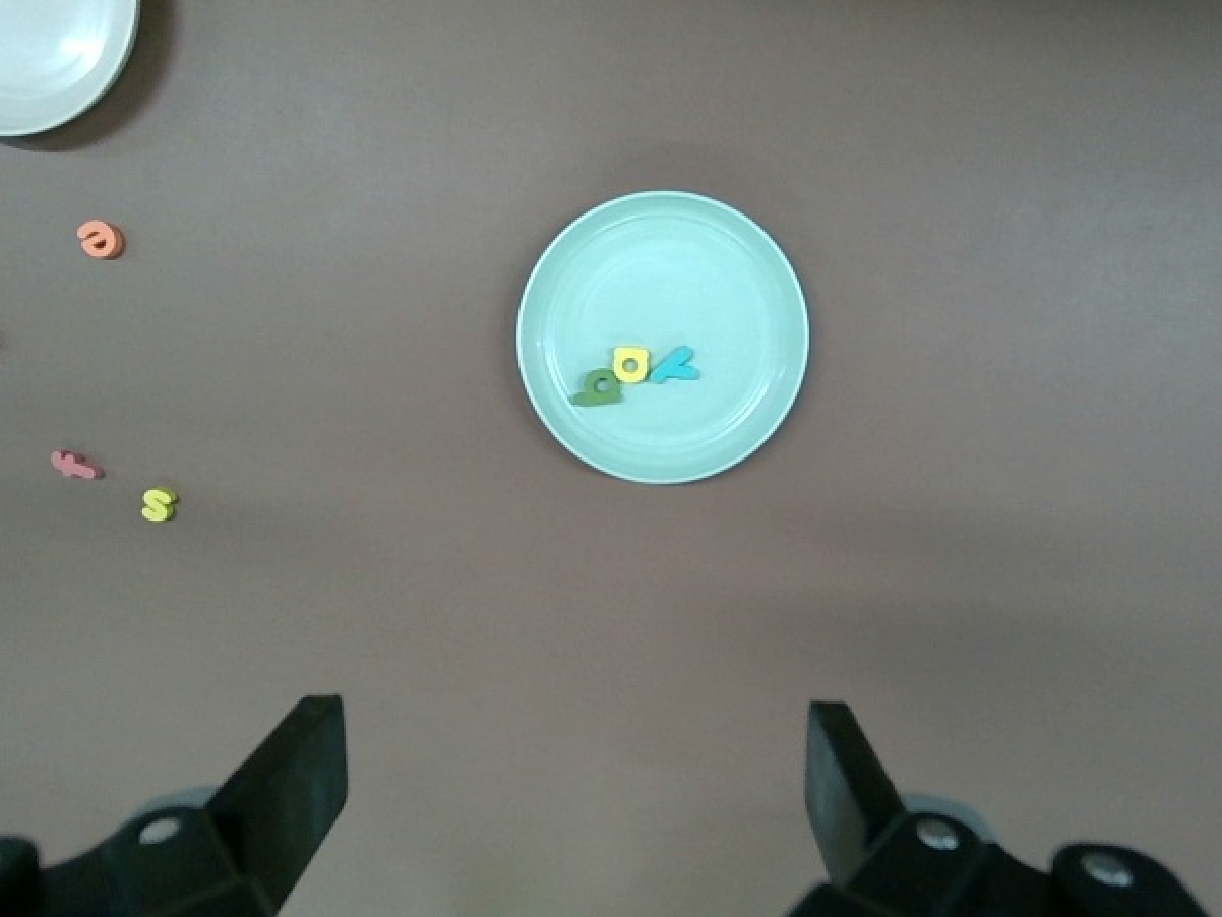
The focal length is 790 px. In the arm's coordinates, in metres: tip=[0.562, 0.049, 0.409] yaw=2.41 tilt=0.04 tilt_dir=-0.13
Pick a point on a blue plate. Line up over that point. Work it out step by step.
Blue plate: at (659, 271)
Going straight down, the gripper lands at: (631, 438)
Offset right in the picture ≈ 0.022 m
Offset up in the picture ≈ 0.116 m
Picture right, in the arm's axes = (cos(yaw), sin(yaw)) = (cos(2.41), sin(2.41)) = (-0.744, 0.668)
Picture up, in the arm's axes = (-sin(yaw), cos(yaw)) = (-0.668, -0.744)
Move = offset right × picture right + offset up × picture up = 0.022 × (-0.744, 0.668) + 0.116 × (-0.668, -0.744) = (-0.094, -0.072) m
Goal = tip + move = (0.562, 0.049) + (-0.094, -0.072) = (0.468, -0.023) m
Length of the move = √((-0.094)² + (-0.072)²) = 0.118 m
Lined up before the move (within 0.02 m)? 0.118 ≥ 0.02, so no
